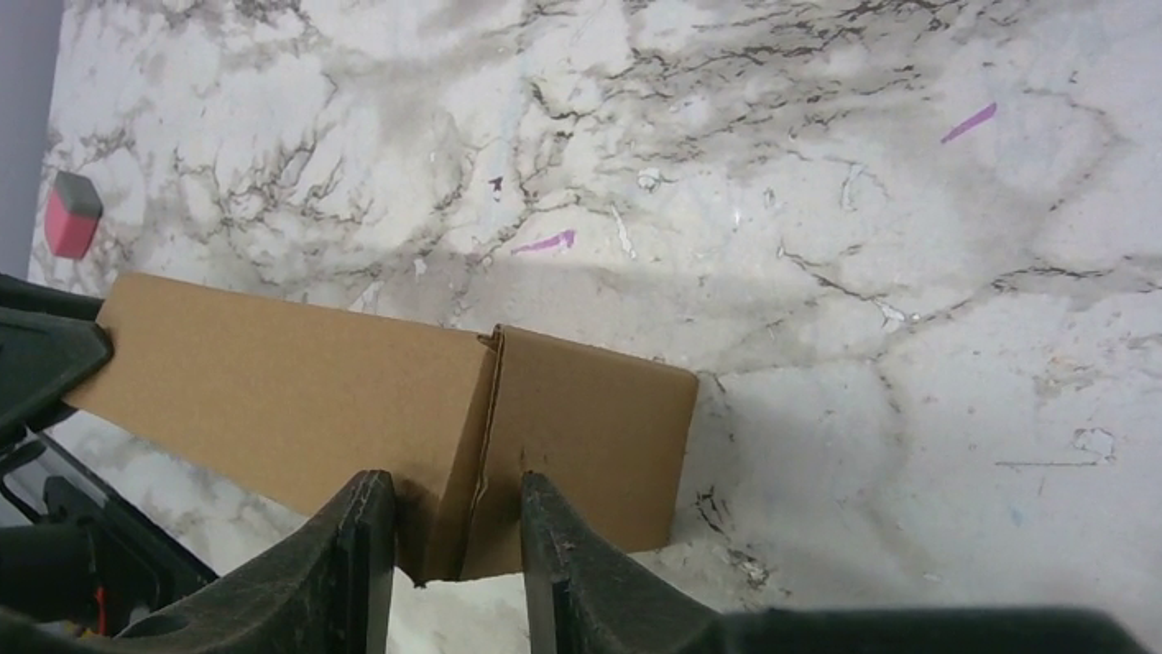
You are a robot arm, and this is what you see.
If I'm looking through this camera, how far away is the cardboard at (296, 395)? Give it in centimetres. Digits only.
17.9
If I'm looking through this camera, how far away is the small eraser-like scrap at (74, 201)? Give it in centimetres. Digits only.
49.0
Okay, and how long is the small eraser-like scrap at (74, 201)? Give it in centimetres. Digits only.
5.9
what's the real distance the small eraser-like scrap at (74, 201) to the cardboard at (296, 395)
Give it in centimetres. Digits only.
41.3
